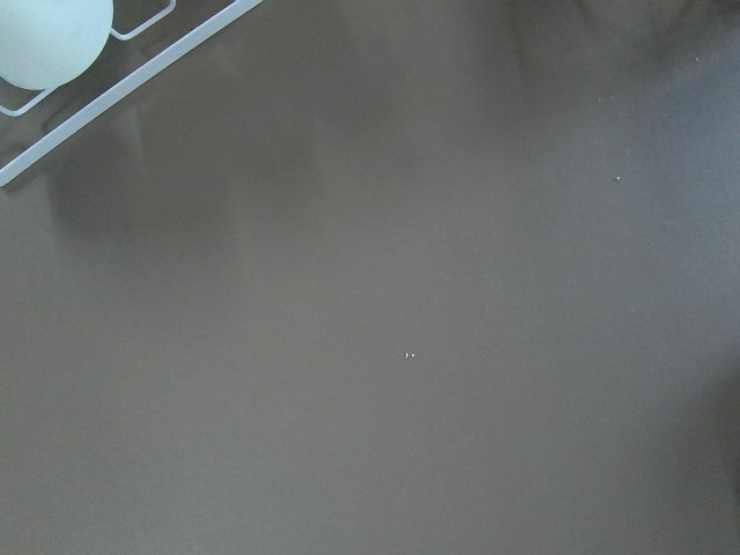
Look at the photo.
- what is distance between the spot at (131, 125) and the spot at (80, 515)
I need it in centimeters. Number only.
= 26.1
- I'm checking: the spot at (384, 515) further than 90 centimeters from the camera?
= no
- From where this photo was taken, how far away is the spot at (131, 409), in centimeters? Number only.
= 35.4
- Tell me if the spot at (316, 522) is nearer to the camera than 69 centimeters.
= yes
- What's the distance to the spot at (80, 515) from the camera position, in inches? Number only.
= 13.9
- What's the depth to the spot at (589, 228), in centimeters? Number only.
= 34.6
